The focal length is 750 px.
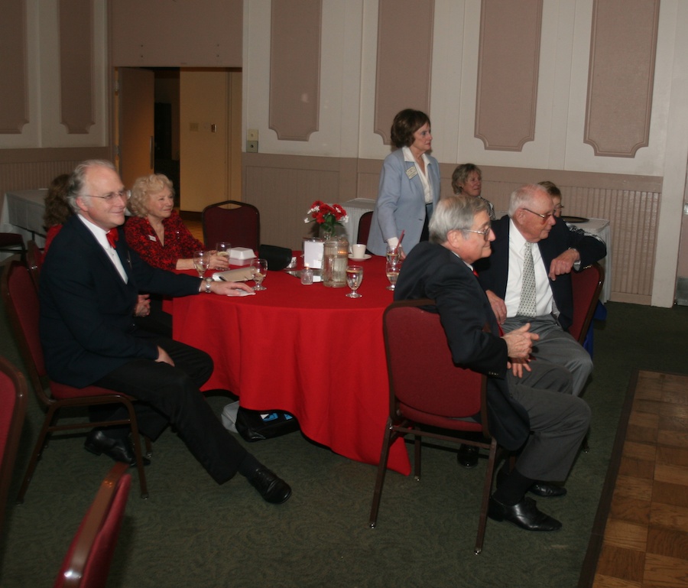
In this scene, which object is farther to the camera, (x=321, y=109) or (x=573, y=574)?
(x=321, y=109)

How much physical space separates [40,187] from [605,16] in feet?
19.3

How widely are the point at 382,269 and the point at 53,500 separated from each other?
1868mm

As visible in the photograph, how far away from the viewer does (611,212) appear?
6.65 meters

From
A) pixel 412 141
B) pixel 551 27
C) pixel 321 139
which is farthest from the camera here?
pixel 321 139

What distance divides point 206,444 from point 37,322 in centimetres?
81

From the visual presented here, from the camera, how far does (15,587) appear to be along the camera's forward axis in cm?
235

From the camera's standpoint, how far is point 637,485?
3.19 m

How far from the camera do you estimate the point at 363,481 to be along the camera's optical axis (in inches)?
123

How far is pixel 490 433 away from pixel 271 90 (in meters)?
5.99

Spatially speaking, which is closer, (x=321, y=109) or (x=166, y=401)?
(x=166, y=401)

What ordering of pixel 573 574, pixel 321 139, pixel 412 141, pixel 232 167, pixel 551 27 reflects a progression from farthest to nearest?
pixel 232 167 > pixel 321 139 > pixel 551 27 > pixel 412 141 > pixel 573 574

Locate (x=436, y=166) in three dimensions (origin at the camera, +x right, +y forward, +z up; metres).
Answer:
(0.58, 4.75, 0.81)

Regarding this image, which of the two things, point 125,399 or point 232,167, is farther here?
point 232,167

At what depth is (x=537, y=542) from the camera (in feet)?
8.88

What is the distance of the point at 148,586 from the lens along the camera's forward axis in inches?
93.4

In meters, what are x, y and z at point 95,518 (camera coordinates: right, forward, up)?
(-0.33, 1.00, -0.30)

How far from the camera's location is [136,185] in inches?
149

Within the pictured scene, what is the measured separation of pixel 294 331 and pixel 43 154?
611 cm

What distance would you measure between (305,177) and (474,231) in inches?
213

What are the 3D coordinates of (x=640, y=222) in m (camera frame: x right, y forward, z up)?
(2.59, 6.58, 0.63)

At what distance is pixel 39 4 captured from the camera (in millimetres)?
7711

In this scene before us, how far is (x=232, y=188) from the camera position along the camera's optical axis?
35.6 ft
